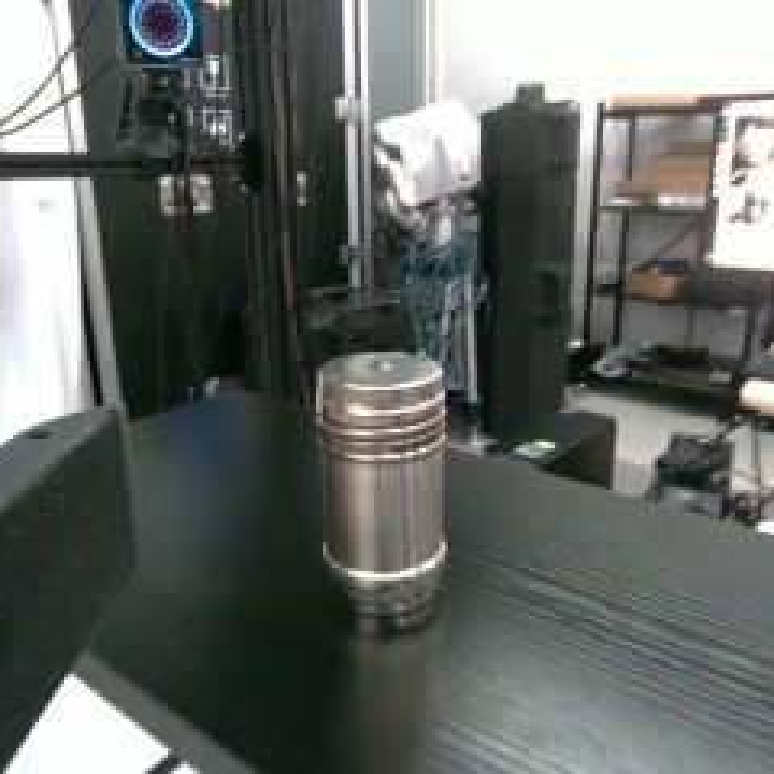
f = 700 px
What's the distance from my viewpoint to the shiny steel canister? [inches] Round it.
8
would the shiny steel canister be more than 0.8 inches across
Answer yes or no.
Yes
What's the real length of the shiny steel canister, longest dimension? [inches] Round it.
3
